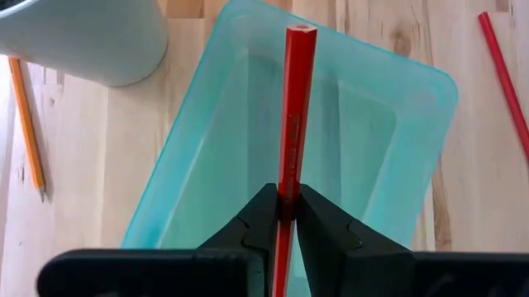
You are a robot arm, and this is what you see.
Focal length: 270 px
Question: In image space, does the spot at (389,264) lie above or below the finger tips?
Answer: Below.

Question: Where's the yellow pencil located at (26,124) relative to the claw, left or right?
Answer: Left.

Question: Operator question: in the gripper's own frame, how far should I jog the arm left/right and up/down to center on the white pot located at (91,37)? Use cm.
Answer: Left: 11.6 cm, then up: 6.5 cm.

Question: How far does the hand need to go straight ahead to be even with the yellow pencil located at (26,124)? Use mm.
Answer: 145 mm.

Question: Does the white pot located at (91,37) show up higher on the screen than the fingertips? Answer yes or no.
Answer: Yes.

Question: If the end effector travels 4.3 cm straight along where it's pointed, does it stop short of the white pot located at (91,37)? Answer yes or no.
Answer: Yes.

